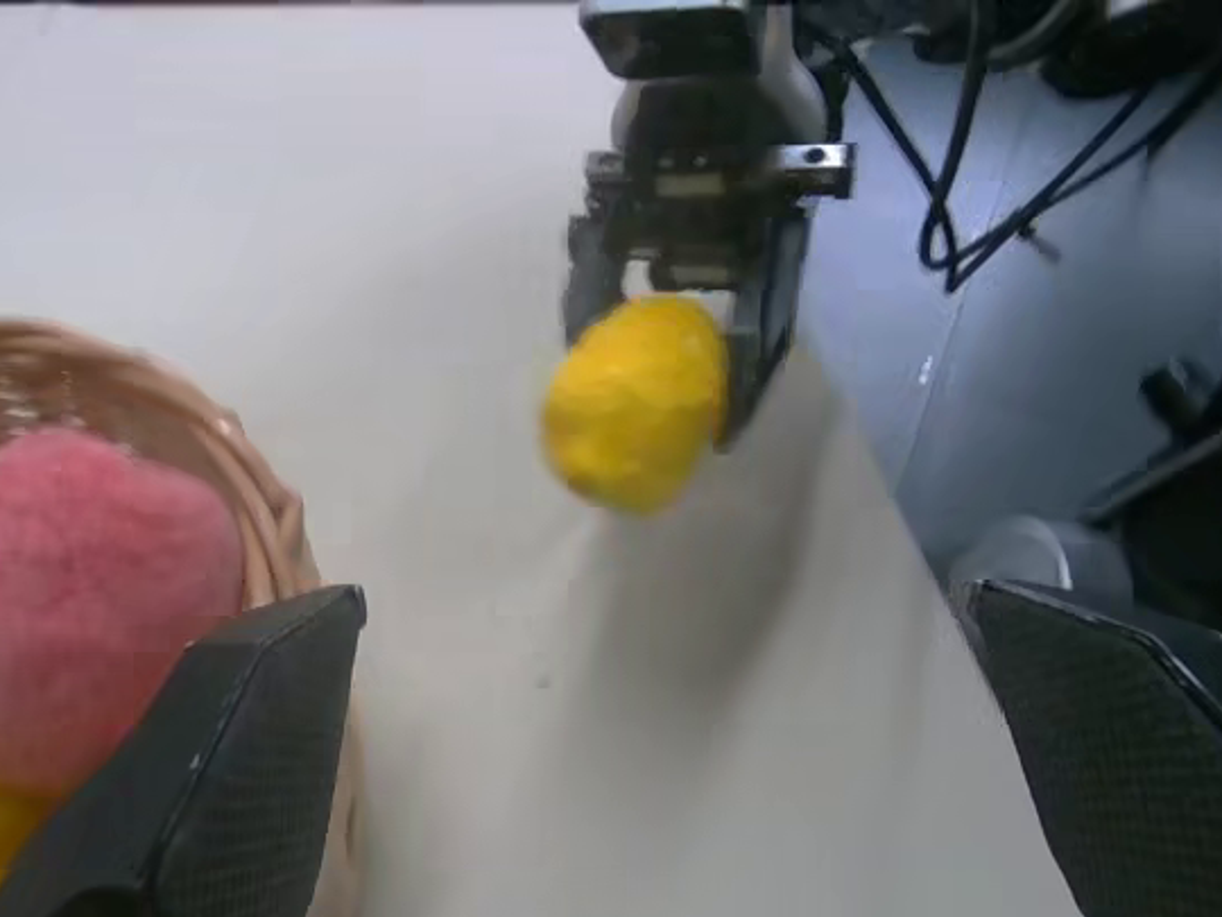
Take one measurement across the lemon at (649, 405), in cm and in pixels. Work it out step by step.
Physical size ~ 4.3 cm
Endpoints: (570, 353), (708, 444)
Size in pixels = sqrt((708 - 570)**2 + (444 - 353)**2) = 165 px
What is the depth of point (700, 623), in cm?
28.6
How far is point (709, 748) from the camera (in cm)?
25.8
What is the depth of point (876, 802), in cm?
25.0
